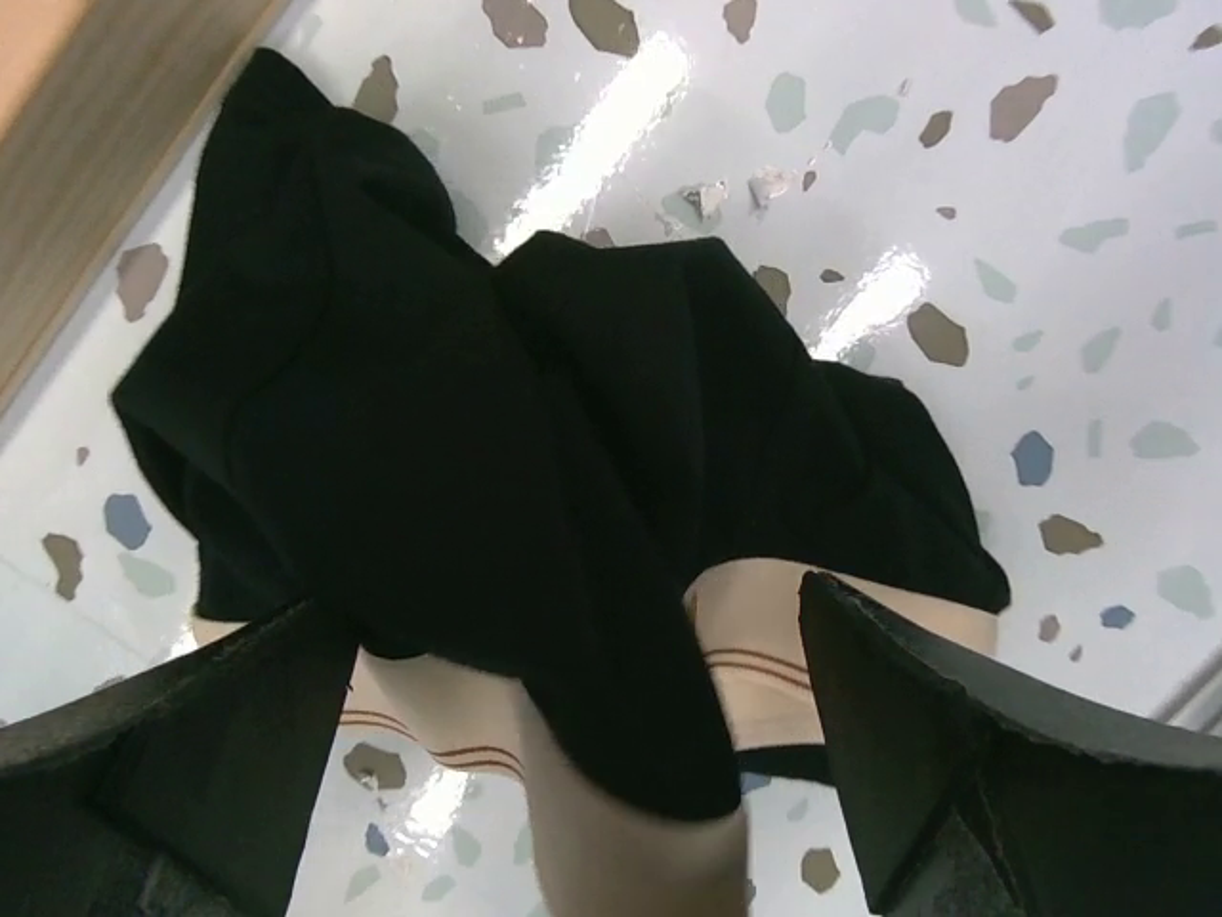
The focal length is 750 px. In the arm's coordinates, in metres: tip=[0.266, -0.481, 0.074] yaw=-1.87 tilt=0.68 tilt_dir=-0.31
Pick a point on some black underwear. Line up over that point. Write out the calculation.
Black underwear: pixel (535, 476)
Spot straight below the gripper: (582, 587)
Error right in the image ≈ -0.006 m
Error up in the image ≈ 0.026 m
Image right, in the arm's axes = (cos(yaw), sin(yaw)) = (cos(-1.87), sin(-1.87)) = (-0.295, -0.956)
Image up, in the arm's axes = (-sin(yaw), cos(yaw)) = (0.956, -0.295)
Move = error right × image right + error up × image up = -0.006 × (-0.295, -0.956) + 0.026 × (0.956, -0.295) = (0.027, -0.002) m
Goal = tip + move = (0.266, -0.481) + (0.027, -0.002) = (0.293, -0.483) m
Length of the move = √(0.027² + (-0.002)²) = 0.027 m
Lined up before the move (within 0.02 m)? 0.027 ≥ 0.02, so no
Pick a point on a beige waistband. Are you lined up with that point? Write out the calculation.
Beige waistband: pixel (764, 650)
Spot straight below the gripper: (582, 587)
Error right in the image ≈ 0.045 m
Error up in the image ≈ -0.030 m
Image right, in the arm's axes = (cos(yaw), sin(yaw)) = (cos(-1.87), sin(-1.87)) = (-0.295, -0.956)
Image up, in the arm's axes = (-sin(yaw), cos(yaw)) = (0.956, -0.295)
Move = error right × image right + error up × image up = 0.045 × (-0.295, -0.956) + (-0.030) × (0.956, -0.295) = (-0.042, -0.034) m
Goal = tip + move = (0.266, -0.481) + (-0.042, -0.034) = (0.224, -0.515) m
Length of the move = √((-0.042)² + (-0.034)²) = 0.054 m
Lined up (within 0.02 m)? 0.054 ≥ 0.02, so no
